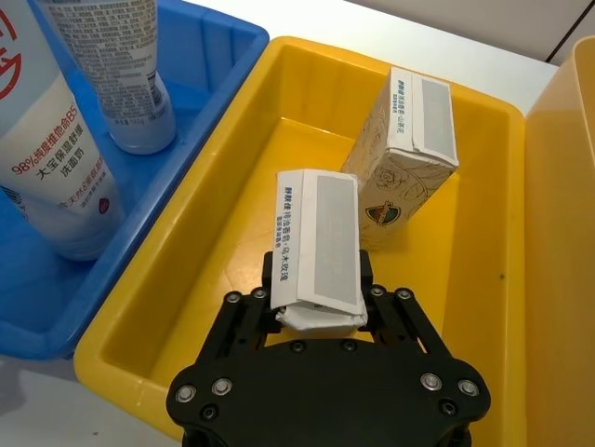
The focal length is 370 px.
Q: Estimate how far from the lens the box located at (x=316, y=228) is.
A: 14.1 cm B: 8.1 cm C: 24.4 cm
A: A
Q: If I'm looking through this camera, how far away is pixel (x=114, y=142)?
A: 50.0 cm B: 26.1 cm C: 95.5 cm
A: B
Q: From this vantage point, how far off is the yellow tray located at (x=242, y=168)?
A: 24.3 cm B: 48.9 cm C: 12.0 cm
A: A
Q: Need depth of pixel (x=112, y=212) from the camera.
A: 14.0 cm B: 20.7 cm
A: B
